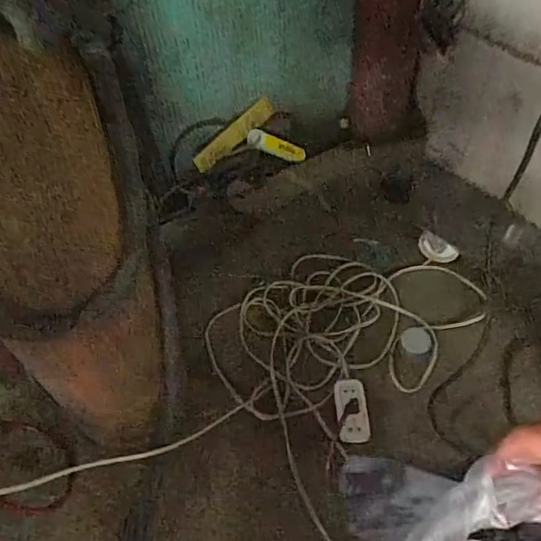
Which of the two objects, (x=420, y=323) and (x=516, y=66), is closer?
(x=516, y=66)

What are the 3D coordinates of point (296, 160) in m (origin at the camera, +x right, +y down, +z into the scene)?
(0.076, -0.323, 1.444)

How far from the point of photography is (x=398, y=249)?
122.1 centimetres

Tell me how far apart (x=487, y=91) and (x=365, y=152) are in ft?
2.448

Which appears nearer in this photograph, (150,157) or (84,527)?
(84,527)

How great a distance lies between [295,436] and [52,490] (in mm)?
437

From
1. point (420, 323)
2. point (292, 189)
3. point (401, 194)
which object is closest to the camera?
point (420, 323)

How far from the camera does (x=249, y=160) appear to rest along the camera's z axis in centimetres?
134.0

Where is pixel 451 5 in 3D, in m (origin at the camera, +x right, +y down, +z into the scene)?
(0.485, -0.710, 1.314)

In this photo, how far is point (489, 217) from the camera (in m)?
0.891

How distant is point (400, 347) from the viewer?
3.431 feet

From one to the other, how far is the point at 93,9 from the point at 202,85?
0.307 m

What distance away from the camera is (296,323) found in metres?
1.059

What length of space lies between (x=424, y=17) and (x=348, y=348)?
0.868 meters

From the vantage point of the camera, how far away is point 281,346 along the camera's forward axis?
1031mm

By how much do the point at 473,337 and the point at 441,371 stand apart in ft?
0.401

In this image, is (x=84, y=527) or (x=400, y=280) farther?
(x=400, y=280)

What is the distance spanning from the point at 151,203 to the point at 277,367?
0.582 m

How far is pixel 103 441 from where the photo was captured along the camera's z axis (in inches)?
35.85

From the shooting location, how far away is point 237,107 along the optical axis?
1.378 m

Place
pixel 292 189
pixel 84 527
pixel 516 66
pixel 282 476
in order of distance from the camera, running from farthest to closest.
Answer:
pixel 292 189 → pixel 282 476 → pixel 84 527 → pixel 516 66

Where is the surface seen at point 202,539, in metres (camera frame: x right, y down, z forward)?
(-0.124, 0.489, 0.894)

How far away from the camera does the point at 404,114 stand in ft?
5.169
